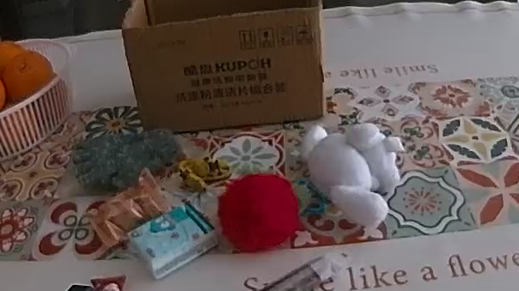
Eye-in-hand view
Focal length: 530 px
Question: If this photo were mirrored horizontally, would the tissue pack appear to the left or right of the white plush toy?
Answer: Right

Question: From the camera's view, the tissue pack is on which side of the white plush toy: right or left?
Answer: Left

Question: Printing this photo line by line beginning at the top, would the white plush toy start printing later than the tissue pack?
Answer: No

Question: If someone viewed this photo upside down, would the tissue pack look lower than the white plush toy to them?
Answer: No

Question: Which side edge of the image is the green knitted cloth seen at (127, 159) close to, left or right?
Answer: Left

